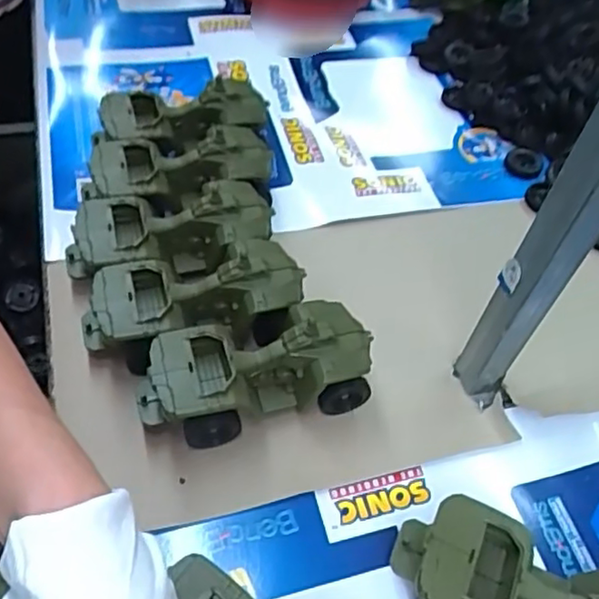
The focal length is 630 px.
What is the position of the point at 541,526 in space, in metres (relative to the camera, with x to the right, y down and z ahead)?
(0.191, 0.179, 0.500)

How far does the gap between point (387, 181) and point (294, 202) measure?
111 mm

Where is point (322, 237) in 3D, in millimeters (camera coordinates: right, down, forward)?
(25, -66, 677)

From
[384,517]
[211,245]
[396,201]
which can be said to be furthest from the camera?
[396,201]

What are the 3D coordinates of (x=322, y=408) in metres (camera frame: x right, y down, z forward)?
(0.020, 0.093, 0.539)

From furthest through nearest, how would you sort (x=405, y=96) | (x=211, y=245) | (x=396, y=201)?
(x=405, y=96) → (x=396, y=201) → (x=211, y=245)

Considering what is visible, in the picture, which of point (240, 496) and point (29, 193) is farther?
point (29, 193)

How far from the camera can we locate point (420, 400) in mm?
578

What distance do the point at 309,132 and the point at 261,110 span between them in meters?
0.091

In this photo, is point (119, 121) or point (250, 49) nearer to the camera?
point (119, 121)

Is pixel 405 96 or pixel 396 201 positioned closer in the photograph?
pixel 396 201

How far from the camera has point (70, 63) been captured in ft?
2.660

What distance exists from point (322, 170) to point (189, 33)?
312mm

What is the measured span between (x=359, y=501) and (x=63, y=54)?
670 mm

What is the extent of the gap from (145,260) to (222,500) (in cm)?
21.2

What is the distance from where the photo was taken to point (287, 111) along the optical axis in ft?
2.594

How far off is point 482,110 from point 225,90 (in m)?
0.341

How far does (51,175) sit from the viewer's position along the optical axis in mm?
671

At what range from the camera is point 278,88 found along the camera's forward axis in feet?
2.675

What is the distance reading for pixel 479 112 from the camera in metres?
0.807

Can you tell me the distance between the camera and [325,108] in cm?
81.8

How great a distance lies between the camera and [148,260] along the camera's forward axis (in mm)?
551

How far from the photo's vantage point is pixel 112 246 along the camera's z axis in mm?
554
